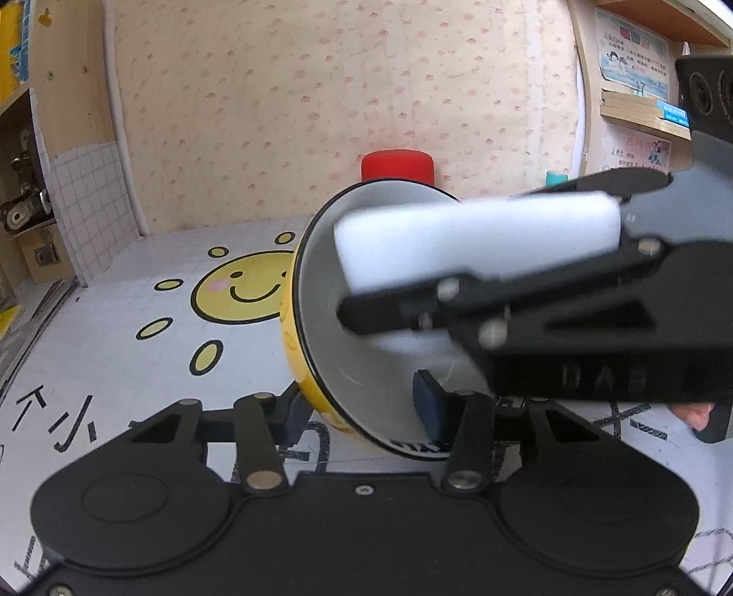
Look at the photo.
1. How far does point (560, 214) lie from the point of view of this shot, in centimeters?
9.0 cm
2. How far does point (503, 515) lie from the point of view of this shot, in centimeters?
4.8 cm
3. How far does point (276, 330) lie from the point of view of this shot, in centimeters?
22.5 cm
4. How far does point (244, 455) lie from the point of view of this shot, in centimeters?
6.7 cm
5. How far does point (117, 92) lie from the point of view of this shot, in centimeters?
29.4 cm
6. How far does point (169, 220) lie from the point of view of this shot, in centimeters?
40.9 cm
